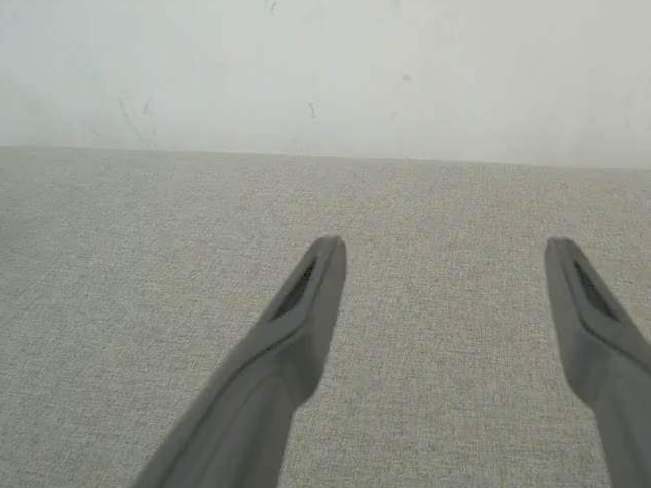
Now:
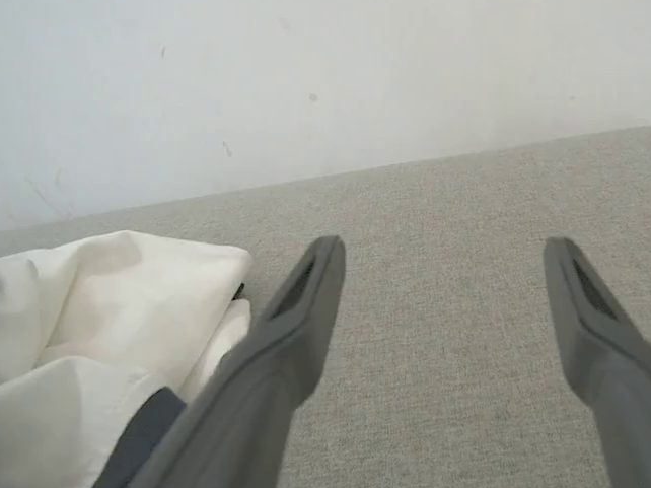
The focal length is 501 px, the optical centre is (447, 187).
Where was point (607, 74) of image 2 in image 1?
out of view
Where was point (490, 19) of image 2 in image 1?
[598, 36]
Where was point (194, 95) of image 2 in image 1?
[292, 54]
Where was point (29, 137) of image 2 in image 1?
[129, 62]
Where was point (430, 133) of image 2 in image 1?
[510, 135]
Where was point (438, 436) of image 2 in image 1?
[521, 463]
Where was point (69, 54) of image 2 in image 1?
out of view
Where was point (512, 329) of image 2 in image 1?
hidden
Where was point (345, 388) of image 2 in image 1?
[433, 393]
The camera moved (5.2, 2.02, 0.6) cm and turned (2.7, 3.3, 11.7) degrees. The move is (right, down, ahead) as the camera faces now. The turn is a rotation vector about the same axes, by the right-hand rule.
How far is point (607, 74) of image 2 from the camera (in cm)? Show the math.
Same point in image 1: out of view, so can't triangulate
Estimated depth: about 59.4 cm
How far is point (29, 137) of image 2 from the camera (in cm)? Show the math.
Same point in image 1: (129, 62)
Lens distortion: too large to triangulate
Estimated depth: about 58.2 cm
